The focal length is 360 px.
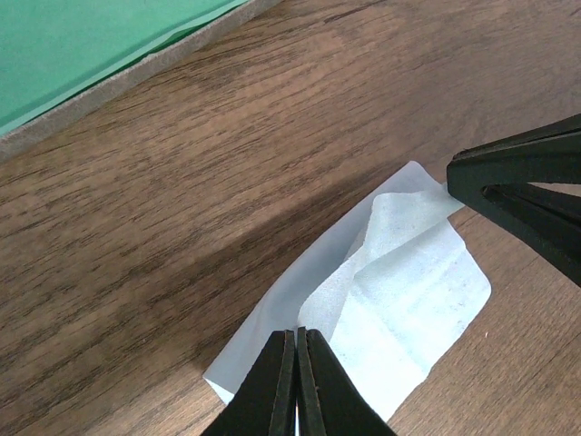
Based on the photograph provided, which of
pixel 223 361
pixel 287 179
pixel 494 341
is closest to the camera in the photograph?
pixel 223 361

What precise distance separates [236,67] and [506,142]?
4.41 inches

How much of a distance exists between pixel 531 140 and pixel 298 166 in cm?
8.8

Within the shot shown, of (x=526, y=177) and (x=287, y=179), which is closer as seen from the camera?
(x=526, y=177)

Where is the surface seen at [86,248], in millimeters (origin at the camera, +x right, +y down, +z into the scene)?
(-74, 10, 126)

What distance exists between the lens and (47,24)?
130 millimetres

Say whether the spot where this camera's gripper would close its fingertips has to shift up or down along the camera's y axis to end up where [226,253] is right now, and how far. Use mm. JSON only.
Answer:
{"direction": "up", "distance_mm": 22}

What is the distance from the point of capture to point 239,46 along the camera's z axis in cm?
15.6

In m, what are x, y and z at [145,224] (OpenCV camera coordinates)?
(-0.056, 0.001, 0.134)

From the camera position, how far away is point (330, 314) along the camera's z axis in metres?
0.13

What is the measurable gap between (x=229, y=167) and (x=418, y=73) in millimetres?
117

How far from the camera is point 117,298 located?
12.8 centimetres

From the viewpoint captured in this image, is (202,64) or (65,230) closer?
(65,230)

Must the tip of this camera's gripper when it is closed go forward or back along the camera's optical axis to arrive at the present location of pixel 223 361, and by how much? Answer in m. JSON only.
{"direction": "forward", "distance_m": 0.038}

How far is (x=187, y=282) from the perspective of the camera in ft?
0.45

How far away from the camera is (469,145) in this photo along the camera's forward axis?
0.640ft

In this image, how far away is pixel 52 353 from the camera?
119 mm

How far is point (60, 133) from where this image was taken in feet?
0.42

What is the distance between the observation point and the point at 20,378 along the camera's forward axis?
115 mm

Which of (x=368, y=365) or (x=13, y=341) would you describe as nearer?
(x=13, y=341)

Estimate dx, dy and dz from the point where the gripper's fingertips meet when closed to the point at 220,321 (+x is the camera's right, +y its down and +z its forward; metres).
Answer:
(-0.030, 0.004, 0.044)

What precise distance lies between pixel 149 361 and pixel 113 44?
0.397 feet

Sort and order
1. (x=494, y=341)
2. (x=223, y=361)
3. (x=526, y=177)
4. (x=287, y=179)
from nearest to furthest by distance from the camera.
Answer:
1. (x=526, y=177)
2. (x=223, y=361)
3. (x=287, y=179)
4. (x=494, y=341)

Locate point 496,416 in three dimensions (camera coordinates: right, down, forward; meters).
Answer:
(0.102, 0.099, 0.178)

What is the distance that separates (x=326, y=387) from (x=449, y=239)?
14.1 centimetres

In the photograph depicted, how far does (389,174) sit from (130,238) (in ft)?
0.39

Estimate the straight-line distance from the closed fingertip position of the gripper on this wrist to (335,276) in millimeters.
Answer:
42
